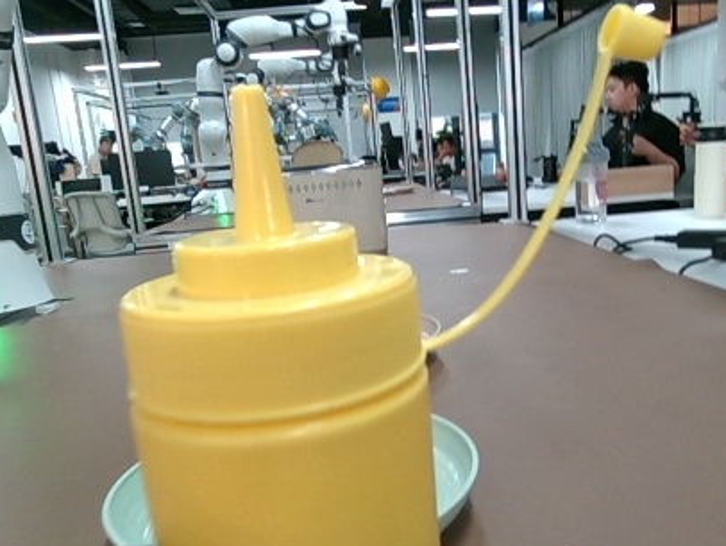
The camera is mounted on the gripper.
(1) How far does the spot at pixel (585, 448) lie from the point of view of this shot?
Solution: 421 mm.
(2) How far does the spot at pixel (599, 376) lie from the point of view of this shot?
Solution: 547 mm.
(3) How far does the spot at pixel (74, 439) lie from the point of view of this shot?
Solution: 528 mm.
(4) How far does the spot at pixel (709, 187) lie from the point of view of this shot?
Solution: 1562 mm.
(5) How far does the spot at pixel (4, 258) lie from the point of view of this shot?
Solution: 1060 mm.
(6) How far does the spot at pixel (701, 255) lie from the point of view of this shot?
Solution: 1084 mm.
